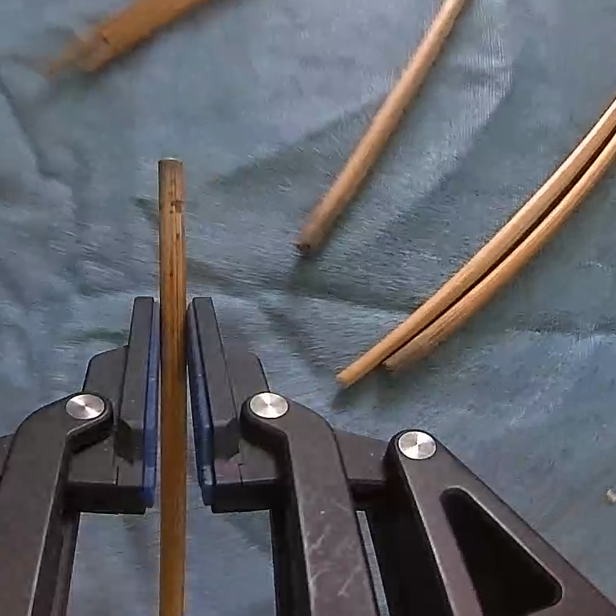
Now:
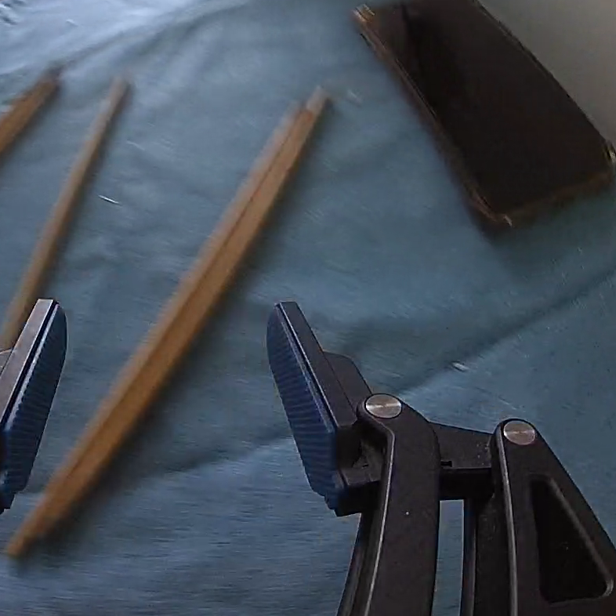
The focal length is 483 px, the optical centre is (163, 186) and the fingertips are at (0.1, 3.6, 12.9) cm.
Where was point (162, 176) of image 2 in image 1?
[546, 32]
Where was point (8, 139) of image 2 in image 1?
out of view
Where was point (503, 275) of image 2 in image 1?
out of view
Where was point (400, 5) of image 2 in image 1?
out of view
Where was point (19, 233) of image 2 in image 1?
[387, 4]
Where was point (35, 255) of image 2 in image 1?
[429, 39]
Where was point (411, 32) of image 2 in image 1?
out of view
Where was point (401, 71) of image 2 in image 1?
out of view
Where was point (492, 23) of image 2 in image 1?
out of view
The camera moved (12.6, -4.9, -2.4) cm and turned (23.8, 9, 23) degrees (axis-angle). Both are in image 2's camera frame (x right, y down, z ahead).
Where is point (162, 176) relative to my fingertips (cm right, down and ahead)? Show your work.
Same point in image 1: (546, 32)
Lens distortion: too large to triangulate
Depth: about 24.3 cm
Right of the camera = (x - centre x) * depth / focal length = (162 - 163) * 24.3 / 483 = -0.1 cm
Down from the camera = (y - centre y) * depth / focal length = (176 - 186) * 24.3 / 483 = -0.5 cm
From the fingertips = (right, down, depth) - fingertips = (-0.1, -0.5, 24.3) - (0.1, 3.6, 12.9) = (-0.2, -4.1, 11.4) cm
Between the fingers? no
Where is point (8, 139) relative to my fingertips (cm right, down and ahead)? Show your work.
Same point in image 1: out of view, so can't triangulate
Depth: about 30.5 cm
Right of the camera: about -10.2 cm
Down from the camera: about -3.1 cm
From the fingertips = (right, down, depth) - fingertips = (-10.2, -3.1, 30.5) - (0.1, 3.6, 12.9) = (-10.3, -6.7, 17.6) cm
Between the fingers? no
